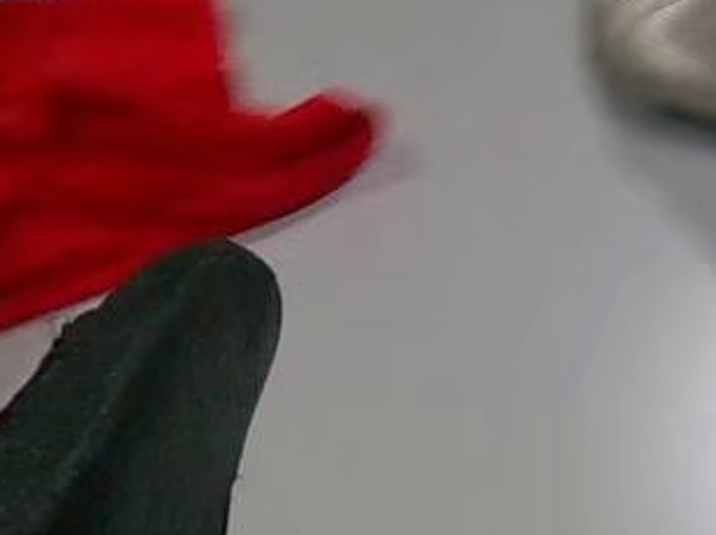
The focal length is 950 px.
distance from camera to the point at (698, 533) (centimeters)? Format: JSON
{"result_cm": 21}
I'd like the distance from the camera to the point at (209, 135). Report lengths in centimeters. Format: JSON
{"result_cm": 34}
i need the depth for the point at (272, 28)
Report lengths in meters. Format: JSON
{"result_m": 0.49}
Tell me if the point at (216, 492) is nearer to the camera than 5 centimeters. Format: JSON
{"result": false}
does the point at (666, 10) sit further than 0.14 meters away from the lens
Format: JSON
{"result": true}
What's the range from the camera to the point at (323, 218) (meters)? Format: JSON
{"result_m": 0.34}
